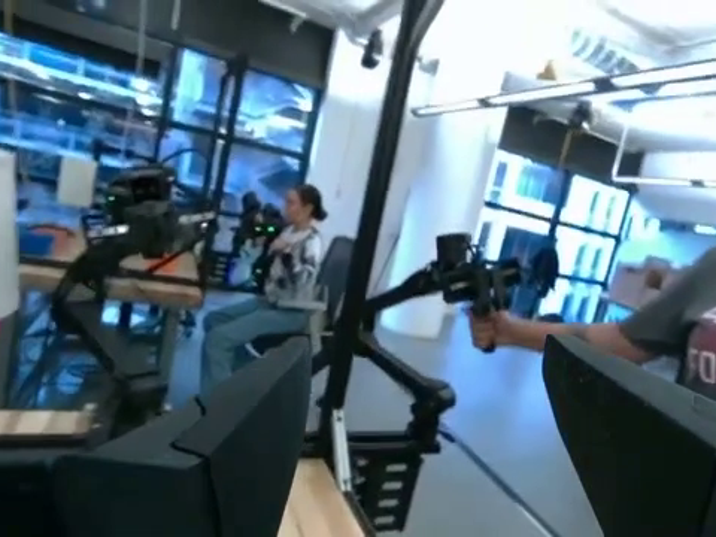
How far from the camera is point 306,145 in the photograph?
5.180 metres

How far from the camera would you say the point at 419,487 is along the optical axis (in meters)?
2.521

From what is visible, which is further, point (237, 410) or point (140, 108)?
point (140, 108)

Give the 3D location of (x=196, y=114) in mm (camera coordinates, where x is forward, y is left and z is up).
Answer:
(4765, 1566, 1500)

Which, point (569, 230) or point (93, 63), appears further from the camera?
point (569, 230)

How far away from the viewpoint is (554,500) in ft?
8.564

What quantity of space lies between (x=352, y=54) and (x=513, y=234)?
2.685 meters

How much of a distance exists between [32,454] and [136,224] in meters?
0.434

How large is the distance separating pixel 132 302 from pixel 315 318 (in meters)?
0.913

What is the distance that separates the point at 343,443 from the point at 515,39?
4400mm

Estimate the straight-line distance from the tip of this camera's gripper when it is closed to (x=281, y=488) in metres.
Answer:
0.041

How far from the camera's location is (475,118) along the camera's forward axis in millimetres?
4859

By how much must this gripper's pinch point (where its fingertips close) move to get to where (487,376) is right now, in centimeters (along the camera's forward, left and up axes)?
(439.4, -120.7, -100.2)

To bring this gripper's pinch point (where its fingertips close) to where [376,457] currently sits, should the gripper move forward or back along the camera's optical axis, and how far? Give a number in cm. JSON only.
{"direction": "forward", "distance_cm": 92.2}

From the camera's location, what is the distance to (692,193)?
5029 millimetres

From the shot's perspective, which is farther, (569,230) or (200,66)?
(569,230)

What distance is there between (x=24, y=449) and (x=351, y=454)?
0.577 metres

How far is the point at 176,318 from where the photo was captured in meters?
2.141

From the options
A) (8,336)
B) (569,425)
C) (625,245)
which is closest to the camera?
(569,425)

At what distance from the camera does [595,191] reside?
5.490 meters

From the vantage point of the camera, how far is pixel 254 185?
16.740 feet

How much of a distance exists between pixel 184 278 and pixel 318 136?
3.330m

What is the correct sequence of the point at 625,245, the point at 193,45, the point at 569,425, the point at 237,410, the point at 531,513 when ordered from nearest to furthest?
the point at 237,410 → the point at 569,425 → the point at 531,513 → the point at 193,45 → the point at 625,245

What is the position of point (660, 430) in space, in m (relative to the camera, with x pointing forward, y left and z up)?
(0.066, -0.043, -0.023)

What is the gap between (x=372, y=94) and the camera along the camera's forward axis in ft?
17.105

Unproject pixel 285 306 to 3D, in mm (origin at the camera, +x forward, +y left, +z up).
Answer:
(2570, 379, -200)

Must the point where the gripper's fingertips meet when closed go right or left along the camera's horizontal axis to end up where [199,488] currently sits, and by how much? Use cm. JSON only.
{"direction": "left", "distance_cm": 3.4}
